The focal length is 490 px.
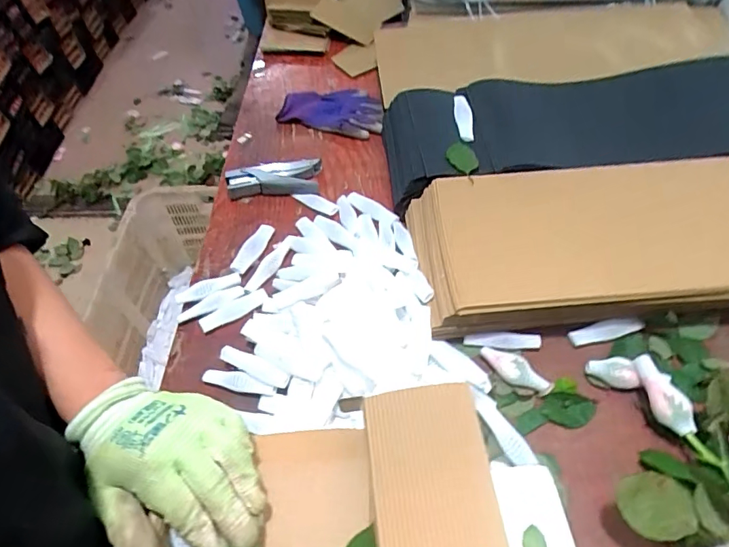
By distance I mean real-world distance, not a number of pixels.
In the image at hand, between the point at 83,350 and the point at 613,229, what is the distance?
2.262ft

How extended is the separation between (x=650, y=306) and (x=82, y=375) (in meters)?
0.575

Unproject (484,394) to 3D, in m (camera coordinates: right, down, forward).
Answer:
(0.134, 0.135, 0.545)

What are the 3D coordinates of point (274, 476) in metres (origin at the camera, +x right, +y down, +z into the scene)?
(-0.074, 0.168, 0.404)

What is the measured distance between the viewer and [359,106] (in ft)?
2.847

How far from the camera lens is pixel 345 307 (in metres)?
0.601

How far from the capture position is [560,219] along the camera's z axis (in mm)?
715

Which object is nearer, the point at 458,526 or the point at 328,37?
the point at 458,526

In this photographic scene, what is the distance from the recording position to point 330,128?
2.845 feet

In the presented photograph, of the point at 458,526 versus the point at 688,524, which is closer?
the point at 458,526

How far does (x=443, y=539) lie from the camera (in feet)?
1.059

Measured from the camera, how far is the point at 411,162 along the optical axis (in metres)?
0.730

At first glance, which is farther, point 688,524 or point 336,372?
point 336,372

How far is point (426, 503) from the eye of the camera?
33.9cm

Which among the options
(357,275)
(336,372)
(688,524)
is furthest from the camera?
(357,275)

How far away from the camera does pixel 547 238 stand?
71.9 centimetres

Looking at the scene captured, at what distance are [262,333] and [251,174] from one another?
0.296m

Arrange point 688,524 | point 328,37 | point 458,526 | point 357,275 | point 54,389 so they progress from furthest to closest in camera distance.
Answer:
1. point 328,37
2. point 357,275
3. point 688,524
4. point 54,389
5. point 458,526

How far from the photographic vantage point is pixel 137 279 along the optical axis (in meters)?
1.728

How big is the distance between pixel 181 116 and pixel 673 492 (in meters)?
2.596

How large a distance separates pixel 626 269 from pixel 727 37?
0.592 m

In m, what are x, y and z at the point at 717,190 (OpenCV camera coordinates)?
(0.481, -0.113, 0.667)

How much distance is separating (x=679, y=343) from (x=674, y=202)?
0.208 m
